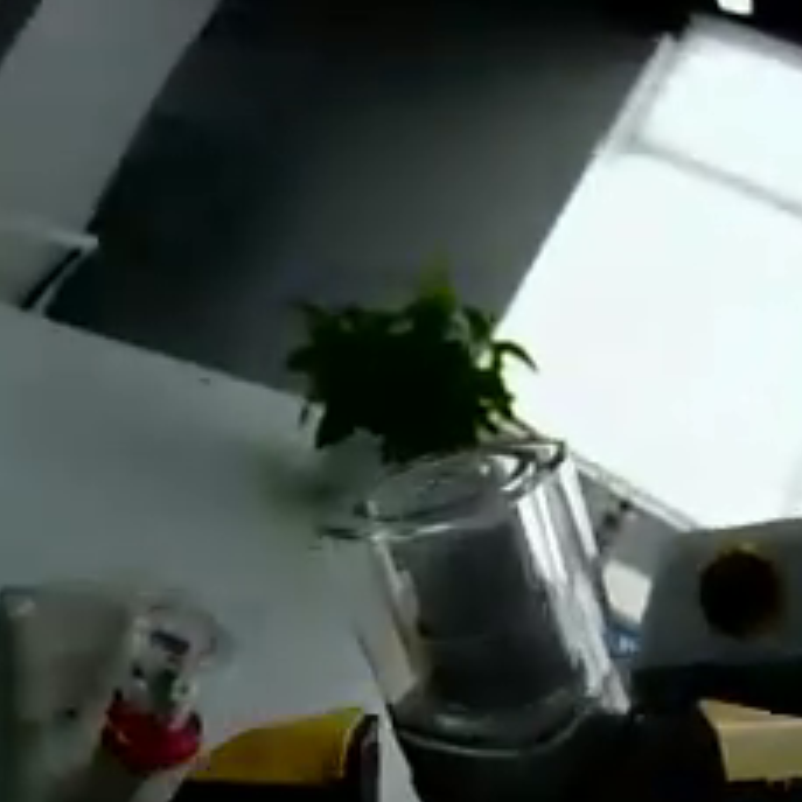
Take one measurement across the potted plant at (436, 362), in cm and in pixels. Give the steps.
True size ≈ 31.7 cm
Opposite edges: (311, 397), (510, 343)
Size in the image = sqrt((510 - 311)^2 + (397 - 343)^2) = 206 px
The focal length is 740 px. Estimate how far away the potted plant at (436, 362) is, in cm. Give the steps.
Distance from the camera = focal length * true size / size in the image = 740 * 31.7 / 206 = 113.9 cm
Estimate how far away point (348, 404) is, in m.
1.010
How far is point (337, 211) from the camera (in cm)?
274.5
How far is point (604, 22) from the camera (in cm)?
264.0
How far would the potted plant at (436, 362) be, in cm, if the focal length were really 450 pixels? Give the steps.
Distance from the camera = focal length * true size / size in the image = 450 * 31.7 / 206 = 69.2 cm
